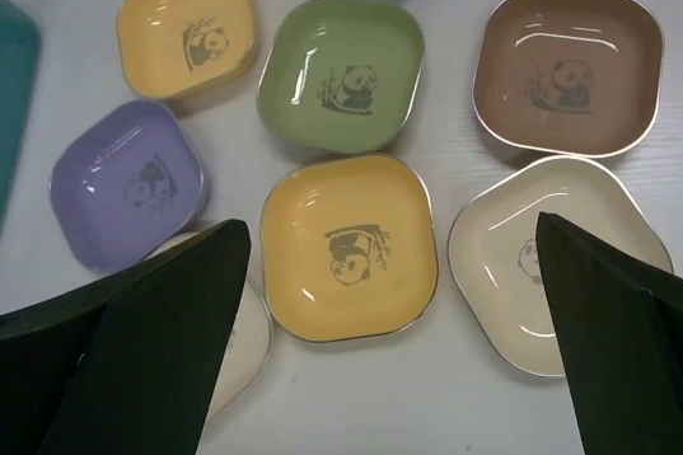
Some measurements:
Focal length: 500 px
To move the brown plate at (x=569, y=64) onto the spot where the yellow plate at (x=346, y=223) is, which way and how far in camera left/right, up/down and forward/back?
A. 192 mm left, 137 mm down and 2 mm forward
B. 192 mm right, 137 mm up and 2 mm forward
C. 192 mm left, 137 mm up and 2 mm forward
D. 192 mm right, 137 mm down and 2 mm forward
A. 192 mm left, 137 mm down and 2 mm forward
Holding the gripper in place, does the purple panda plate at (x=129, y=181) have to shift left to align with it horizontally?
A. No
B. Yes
A. No
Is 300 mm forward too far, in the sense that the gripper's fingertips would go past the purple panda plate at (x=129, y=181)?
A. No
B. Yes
B. Yes
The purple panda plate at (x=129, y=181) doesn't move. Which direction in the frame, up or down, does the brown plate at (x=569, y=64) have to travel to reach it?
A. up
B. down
B. down
